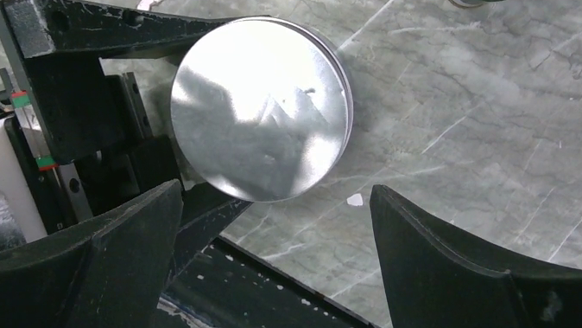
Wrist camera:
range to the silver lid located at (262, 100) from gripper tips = 0.040 m
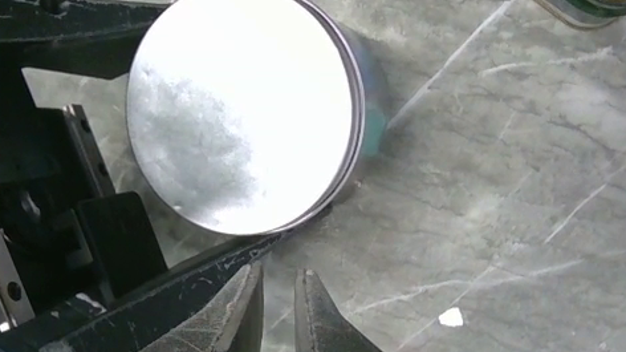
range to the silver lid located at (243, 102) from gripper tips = 0.065 m
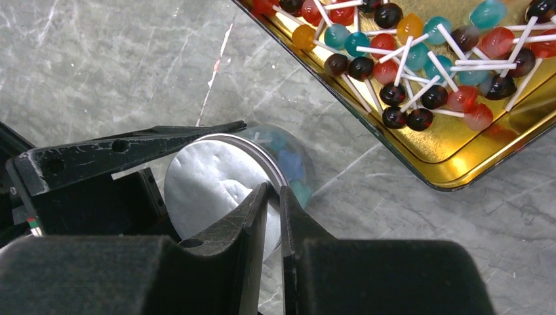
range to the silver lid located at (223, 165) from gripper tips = 0.033 m
